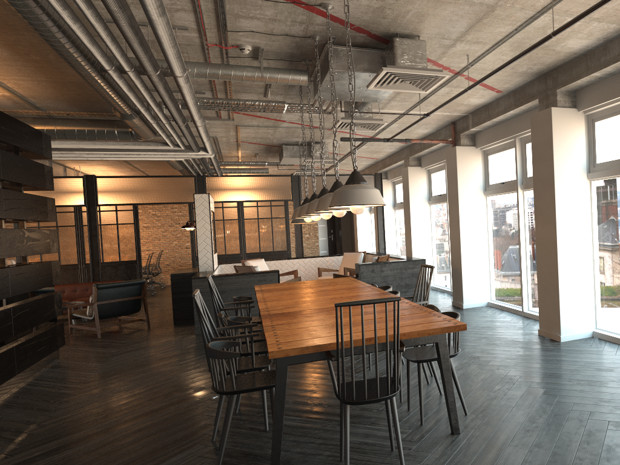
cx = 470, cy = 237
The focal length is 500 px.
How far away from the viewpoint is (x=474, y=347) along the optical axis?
569 cm

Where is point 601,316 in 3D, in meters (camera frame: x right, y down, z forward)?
(1.56, 0.93, 5.93)

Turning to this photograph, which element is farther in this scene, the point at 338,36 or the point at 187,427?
the point at 338,36

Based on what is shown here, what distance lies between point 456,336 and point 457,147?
5046 mm

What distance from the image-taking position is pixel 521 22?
4288 mm

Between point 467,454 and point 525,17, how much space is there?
338cm

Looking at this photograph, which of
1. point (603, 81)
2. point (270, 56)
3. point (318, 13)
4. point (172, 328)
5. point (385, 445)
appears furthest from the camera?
point (172, 328)

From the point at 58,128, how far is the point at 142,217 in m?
9.23

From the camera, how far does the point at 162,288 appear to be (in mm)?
13957

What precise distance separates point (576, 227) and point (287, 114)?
14.5 ft

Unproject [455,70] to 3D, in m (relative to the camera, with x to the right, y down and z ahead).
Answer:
(-0.17, -1.84, 5.56)

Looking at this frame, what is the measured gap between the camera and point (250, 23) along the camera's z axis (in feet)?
13.3

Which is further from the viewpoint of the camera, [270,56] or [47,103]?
[47,103]

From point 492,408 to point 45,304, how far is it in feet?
17.8

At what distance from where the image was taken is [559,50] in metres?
5.07

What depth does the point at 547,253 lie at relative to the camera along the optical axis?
233 inches

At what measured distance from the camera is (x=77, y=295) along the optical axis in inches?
373

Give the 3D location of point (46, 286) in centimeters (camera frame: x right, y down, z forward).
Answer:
(-490, 56, 583)

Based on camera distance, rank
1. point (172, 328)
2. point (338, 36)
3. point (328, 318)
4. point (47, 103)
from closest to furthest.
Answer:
point (328, 318)
point (338, 36)
point (47, 103)
point (172, 328)

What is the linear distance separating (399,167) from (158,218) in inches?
306

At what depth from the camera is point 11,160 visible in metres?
5.14

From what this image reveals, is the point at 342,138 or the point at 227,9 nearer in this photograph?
the point at 227,9

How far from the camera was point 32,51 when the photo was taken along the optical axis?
4.39 meters
